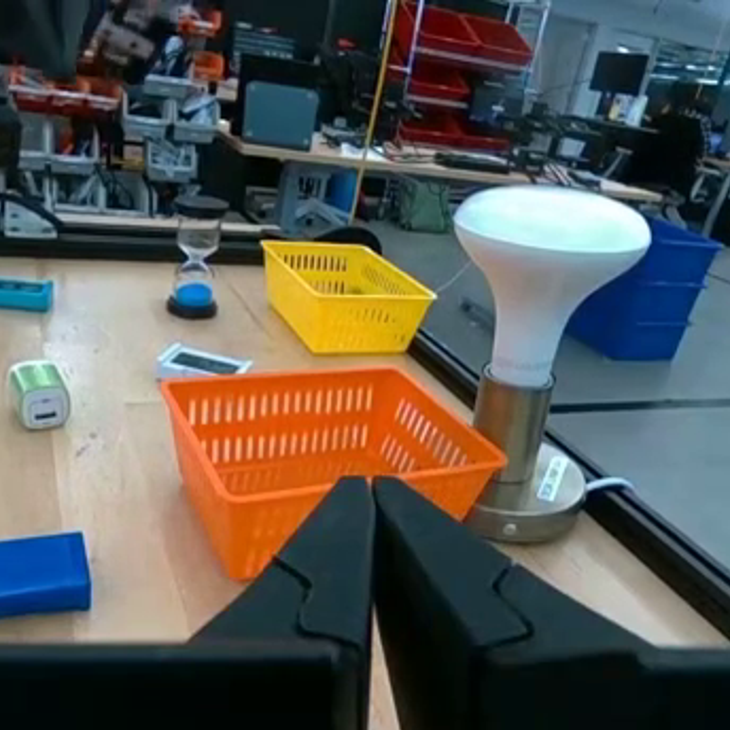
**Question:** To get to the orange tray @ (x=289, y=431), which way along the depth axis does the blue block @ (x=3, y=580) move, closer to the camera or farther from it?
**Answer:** farther

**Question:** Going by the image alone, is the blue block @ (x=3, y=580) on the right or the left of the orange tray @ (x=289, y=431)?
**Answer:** left

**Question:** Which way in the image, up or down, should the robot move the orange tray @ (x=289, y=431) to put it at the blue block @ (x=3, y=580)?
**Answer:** down

